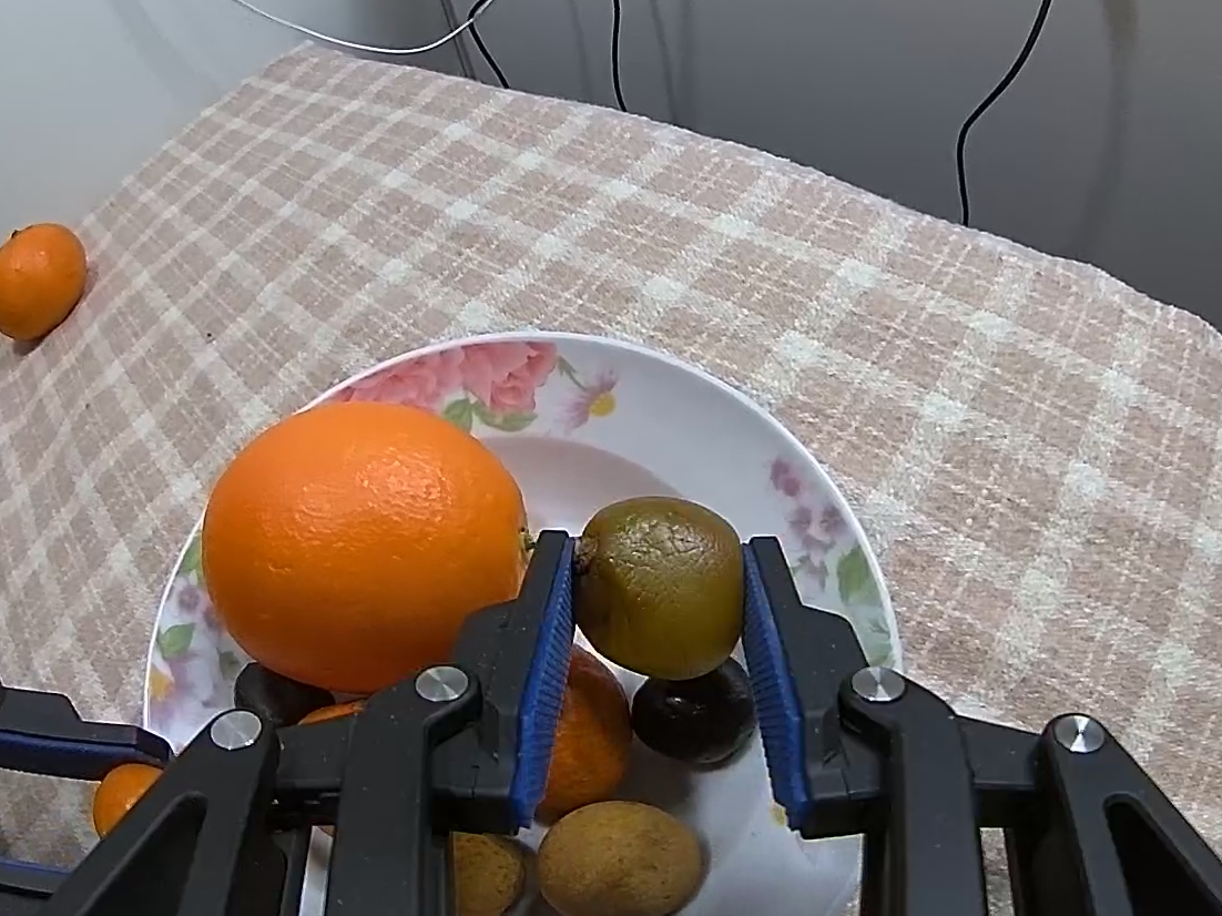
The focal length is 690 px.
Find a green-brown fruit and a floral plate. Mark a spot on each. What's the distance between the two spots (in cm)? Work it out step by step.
Green-brown fruit: at (659, 565), depth ≈ 10.9 cm
Floral plate: at (591, 425), depth ≈ 17.2 cm
Difference in the image plane ≈ 2.5 cm
Depth difference = 17.2 - 10.9 = 6.3 cm
Straight-line distance = sqrt(difference in the image plane^2 + depth difference^2) = sqrt(2.5^2 + 6.3^2) = 6.8 cm
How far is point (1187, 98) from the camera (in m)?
0.238
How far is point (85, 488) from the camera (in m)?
0.208
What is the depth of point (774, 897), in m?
0.097
